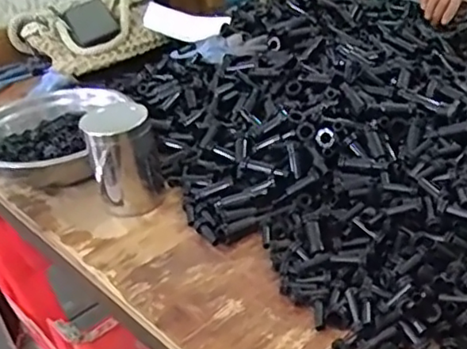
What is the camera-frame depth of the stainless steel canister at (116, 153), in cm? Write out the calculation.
Edges: (108, 105), (142, 214)
Actual size parallel to the image plane ≈ 13.8 cm
Size in the image = sqrt((142 - 108)^2 + (214 - 105)^2) = 114 px
Focal length ≈ 600 px
Depth = focal length * actual size / size in the image = 600 * 13.8 / 114 = 72.6 cm
